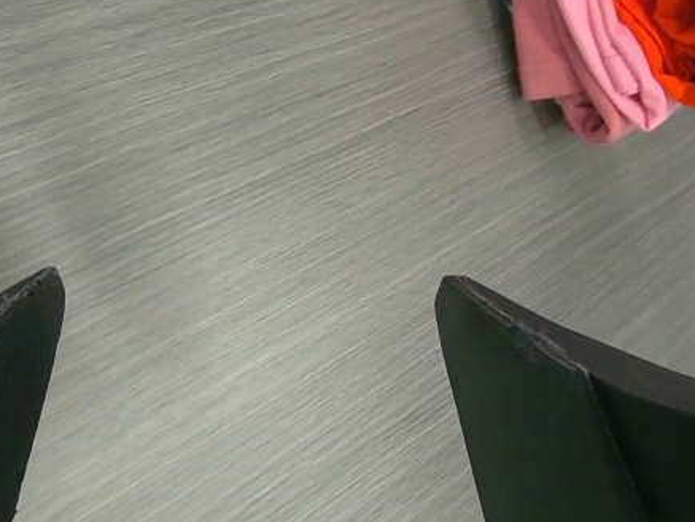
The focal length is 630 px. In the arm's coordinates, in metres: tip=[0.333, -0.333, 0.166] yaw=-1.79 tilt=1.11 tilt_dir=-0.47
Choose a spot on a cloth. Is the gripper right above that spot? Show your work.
Cloth: pixel (659, 7)
Where the gripper would land: (114, 302)
Offset right in the picture ~ 0.264 m
Offset up in the picture ~ 0.157 m
Picture right, in the arm's axes = (cos(yaw), sin(yaw)) = (cos(-1.79), sin(-1.79)) = (-0.217, -0.976)
Picture up, in the arm's axes = (-sin(yaw), cos(yaw)) = (0.976, -0.217)
Move = offset right * picture right + offset up * picture up = 0.264 * (-0.217, -0.976) + 0.157 * (0.976, -0.217) = (0.096, -0.292) m
Target = tip + move = (0.333, -0.333) + (0.096, -0.292) = (0.429, -0.625) m
Distance to move = sqrt(0.096**2 + (-0.292)**2) = 0.307 m
Lined up (within 0.02 m)? 0.307 >= 0.02, so no
